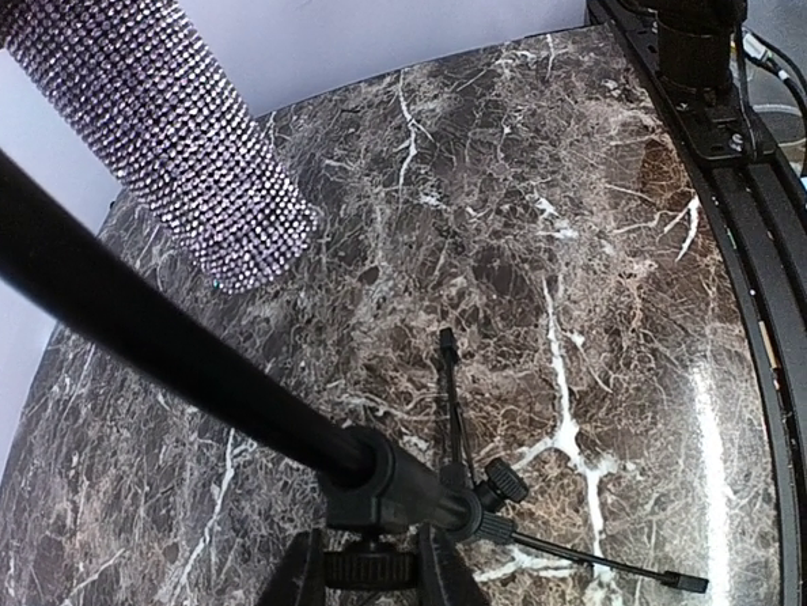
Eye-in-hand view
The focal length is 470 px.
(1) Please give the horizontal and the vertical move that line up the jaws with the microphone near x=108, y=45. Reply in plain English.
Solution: To face the microphone near x=108, y=45 head-on, the hand should translate 53 mm to the left and 104 mm up.
